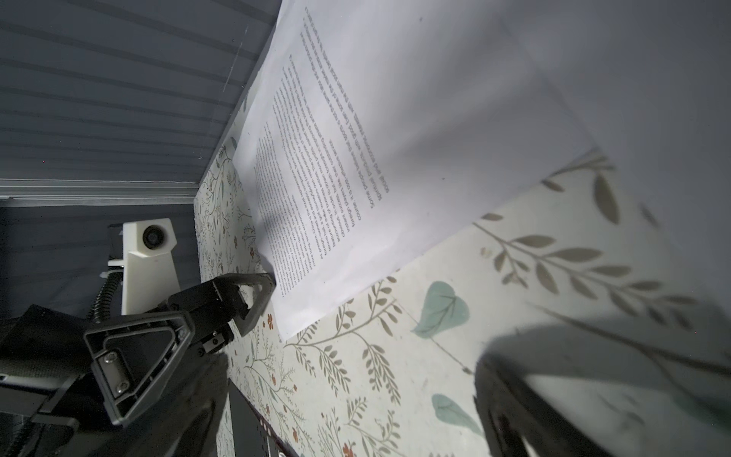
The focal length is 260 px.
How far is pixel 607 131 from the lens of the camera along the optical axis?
6.5cm

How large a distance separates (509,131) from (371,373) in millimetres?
132

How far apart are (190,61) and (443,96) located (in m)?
0.323

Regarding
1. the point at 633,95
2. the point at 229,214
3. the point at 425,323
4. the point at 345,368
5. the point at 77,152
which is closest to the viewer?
the point at 633,95

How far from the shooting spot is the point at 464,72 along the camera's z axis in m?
0.093

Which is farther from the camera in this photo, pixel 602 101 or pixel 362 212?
pixel 362 212

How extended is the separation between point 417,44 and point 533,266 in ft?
0.303

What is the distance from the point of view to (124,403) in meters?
0.175

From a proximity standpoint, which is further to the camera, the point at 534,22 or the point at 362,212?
the point at 362,212

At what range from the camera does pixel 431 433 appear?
11.6 centimetres

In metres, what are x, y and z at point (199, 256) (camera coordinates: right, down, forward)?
(-0.397, 0.080, 0.664)

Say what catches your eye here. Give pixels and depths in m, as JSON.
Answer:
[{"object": "loose printed sheet", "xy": [395, 157], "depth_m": 0.122}]

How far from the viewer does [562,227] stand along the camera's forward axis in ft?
0.242

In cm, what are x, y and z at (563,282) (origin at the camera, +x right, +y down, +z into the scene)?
(6.1, 1.6, 7.5)

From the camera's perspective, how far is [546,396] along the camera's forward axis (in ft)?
0.261

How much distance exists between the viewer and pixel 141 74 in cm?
30.4

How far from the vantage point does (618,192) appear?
6.5 centimetres

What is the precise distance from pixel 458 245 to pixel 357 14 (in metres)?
0.124
